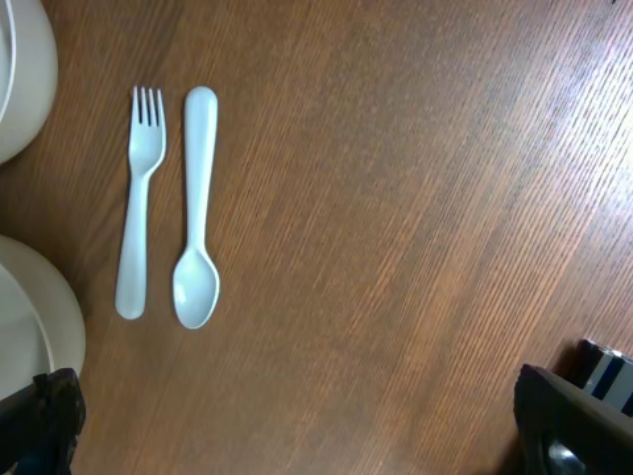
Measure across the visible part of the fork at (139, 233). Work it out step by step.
Real span ≈ 16.2 cm
Endpoints: (132, 319), (152, 89)
Span in pixels = √((152 - 132)² + (319 - 89)²) = 231 px
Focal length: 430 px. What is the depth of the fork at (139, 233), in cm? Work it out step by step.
Depth = focal length · real span / span in pixels = 430 · 16.2 / 231 = 30.2 cm
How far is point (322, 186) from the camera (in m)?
0.283
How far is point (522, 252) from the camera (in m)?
0.272
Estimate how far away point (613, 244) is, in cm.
26.4
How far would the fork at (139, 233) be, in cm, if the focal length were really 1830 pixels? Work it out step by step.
Depth = focal length · real span / span in pixels = 1830 · 16.2 / 231 = 128.3 cm
